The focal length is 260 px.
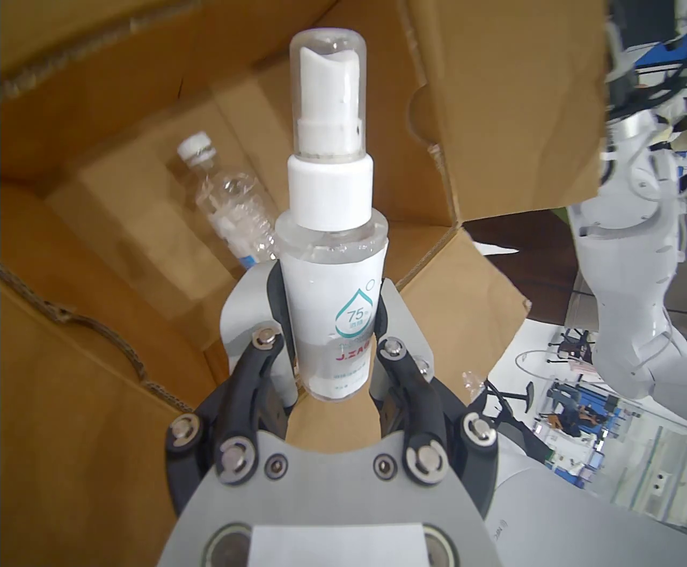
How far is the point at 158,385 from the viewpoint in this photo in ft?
0.490

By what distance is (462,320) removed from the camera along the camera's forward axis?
25.4 centimetres

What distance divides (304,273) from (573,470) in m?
5.939

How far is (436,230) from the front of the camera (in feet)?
0.944

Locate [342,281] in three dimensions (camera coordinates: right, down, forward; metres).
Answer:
(0.003, -0.001, 0.092)

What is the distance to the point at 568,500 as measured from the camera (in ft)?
1.058

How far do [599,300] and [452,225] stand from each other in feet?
0.980

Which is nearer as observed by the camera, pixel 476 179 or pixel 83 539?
pixel 83 539

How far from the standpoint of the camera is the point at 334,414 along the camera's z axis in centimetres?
20.6

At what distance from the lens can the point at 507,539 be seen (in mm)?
307

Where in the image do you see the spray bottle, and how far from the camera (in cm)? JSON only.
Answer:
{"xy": [330, 302], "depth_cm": 9.7}

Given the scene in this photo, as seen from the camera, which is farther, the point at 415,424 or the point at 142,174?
the point at 142,174

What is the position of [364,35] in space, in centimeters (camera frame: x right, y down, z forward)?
(2.6, -21.6, 21.0)

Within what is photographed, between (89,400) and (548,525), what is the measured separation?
0.515m

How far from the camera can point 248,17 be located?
0.504ft

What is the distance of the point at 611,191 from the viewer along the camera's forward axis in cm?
26.4

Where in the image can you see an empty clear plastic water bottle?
[231,208]

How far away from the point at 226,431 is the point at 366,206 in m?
0.080

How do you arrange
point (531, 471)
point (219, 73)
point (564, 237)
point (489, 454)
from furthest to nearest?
point (564, 237), point (531, 471), point (219, 73), point (489, 454)
